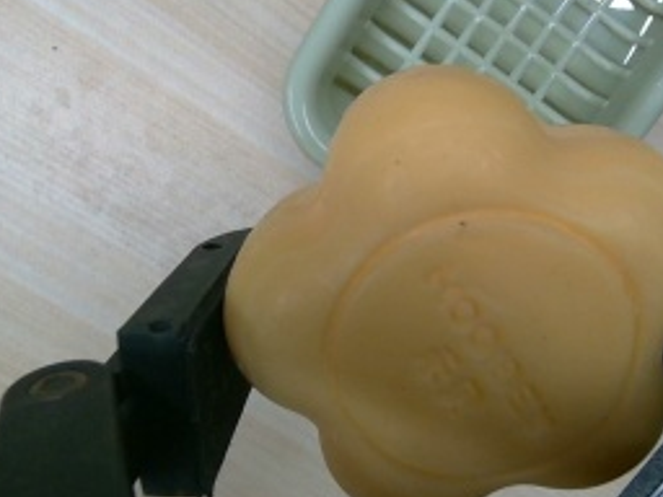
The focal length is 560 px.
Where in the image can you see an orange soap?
(464,298)

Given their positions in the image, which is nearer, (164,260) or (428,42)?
(428,42)

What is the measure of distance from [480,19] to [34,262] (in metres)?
0.164

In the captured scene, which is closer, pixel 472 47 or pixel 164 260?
pixel 472 47

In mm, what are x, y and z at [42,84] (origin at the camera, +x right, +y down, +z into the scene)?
(-89, -51, 183)

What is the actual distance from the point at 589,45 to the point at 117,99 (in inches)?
5.74

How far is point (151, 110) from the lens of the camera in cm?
18.2

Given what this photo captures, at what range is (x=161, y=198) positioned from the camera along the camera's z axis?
0.621 ft

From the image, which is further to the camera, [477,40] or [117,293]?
[117,293]

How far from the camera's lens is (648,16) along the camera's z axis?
0.153 m

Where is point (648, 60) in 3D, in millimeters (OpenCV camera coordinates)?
(90, -53, 148)

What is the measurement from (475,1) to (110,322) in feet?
0.521

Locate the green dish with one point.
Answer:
(620, 117)

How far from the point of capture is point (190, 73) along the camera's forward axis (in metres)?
0.178

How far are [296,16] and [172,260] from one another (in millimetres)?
89

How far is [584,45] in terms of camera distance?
15.9 cm

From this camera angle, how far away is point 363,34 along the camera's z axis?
16.3cm

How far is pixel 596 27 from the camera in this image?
0.157m

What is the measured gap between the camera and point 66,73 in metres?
0.181
